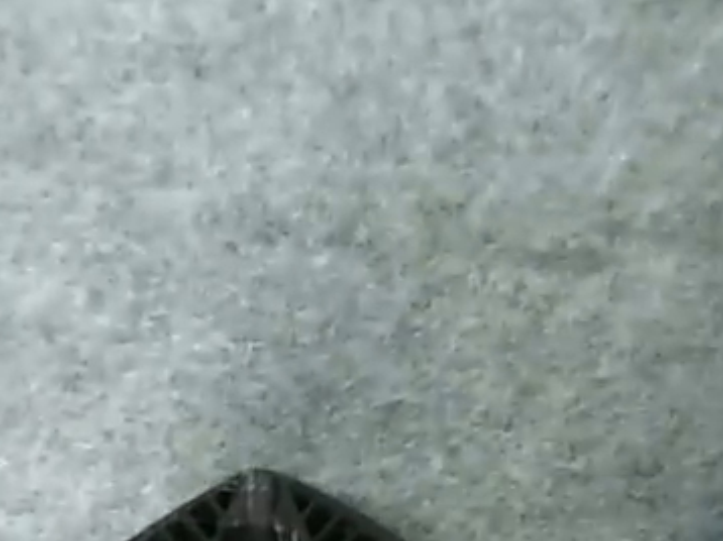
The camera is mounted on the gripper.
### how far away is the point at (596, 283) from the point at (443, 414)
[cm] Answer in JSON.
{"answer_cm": 2.5}

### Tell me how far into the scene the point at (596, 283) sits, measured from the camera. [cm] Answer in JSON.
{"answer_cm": 11.8}

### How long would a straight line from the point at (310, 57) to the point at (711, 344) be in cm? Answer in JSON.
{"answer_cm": 6.2}

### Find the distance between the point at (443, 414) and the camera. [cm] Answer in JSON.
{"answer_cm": 11.9}

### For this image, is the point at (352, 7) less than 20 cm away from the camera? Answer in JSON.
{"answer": true}

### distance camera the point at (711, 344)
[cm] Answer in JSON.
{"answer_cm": 12.0}

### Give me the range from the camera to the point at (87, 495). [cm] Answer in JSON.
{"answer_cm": 11.7}

